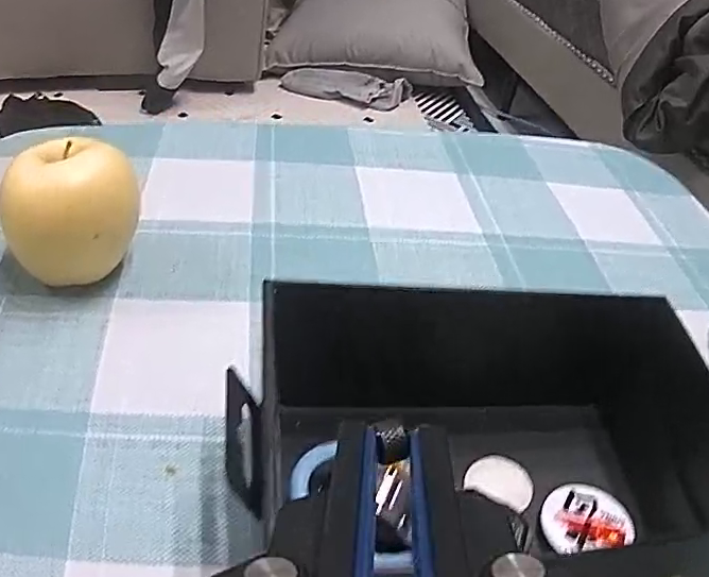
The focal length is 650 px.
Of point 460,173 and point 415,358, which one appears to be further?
point 460,173

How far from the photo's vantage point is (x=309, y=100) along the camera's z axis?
136.8 centimetres

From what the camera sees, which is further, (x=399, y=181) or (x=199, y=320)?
(x=399, y=181)

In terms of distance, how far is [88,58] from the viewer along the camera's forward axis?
1.218 metres

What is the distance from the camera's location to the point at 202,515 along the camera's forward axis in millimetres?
237

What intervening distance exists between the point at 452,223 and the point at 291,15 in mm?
1242

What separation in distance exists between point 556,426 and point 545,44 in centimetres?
114.0

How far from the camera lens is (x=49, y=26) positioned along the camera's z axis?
114.6 cm

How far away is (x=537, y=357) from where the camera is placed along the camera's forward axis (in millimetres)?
278

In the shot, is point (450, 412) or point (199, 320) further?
point (199, 320)

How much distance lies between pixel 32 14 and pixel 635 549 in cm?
135.6

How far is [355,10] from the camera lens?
1416 millimetres

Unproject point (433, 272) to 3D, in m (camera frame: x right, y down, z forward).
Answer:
(0.046, -0.009, 0.377)

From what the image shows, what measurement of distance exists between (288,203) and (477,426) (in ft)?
0.643

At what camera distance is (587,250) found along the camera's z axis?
1.373 feet

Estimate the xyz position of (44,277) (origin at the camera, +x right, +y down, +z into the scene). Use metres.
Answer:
(-0.157, -0.005, 0.305)

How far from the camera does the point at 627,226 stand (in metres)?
0.451

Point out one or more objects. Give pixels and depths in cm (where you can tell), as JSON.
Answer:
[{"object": "blue ring", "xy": [305, 474]}, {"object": "red-and-white badge", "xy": [589, 516], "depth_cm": 24.7}, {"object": "open black jewelry box", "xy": [472, 350], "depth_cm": 27.0}, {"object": "yellow apple", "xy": [69, 211], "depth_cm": 28.3}, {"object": "table", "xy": [196, 392], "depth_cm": 28.4}]
